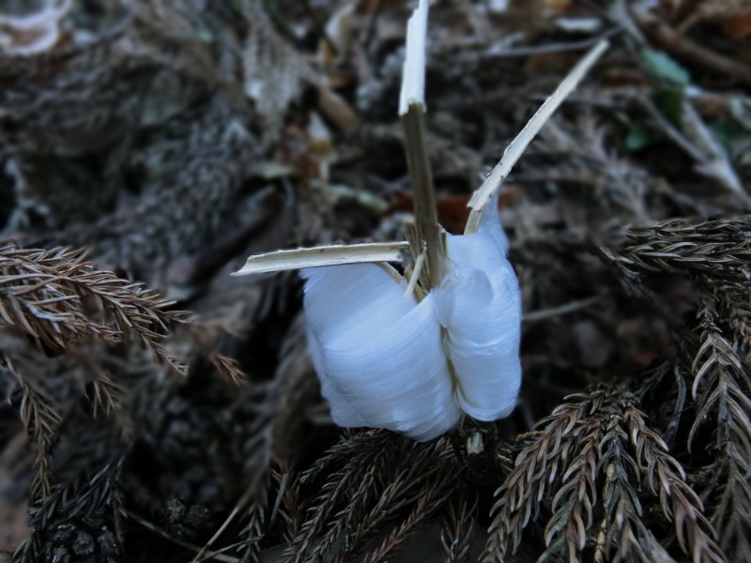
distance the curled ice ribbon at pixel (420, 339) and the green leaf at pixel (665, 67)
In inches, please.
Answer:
Straight line: 10.9 inches.
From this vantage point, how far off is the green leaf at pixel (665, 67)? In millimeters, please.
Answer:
Around 443 millimeters.
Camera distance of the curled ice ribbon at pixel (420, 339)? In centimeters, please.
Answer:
It's 22.0 centimeters away.
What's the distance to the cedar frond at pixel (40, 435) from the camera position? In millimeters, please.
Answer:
It's 241 millimeters away.
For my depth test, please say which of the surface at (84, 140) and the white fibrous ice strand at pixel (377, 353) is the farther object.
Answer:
The surface at (84, 140), it's more distant.
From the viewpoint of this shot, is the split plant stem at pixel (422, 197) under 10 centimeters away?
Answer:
Nope.
